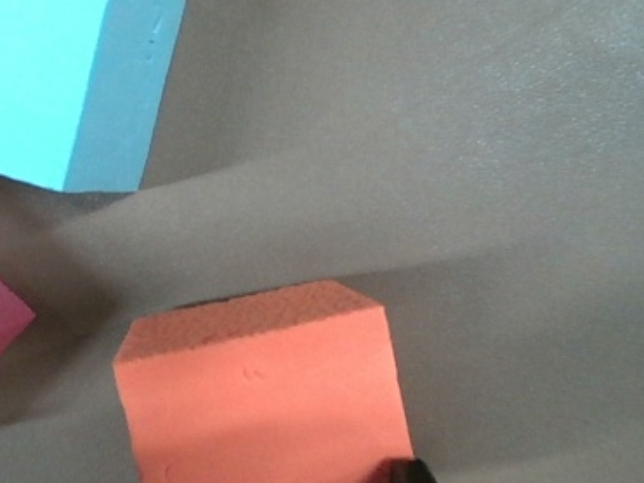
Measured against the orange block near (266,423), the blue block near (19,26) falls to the left in the image.
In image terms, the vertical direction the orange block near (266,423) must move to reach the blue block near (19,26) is up.
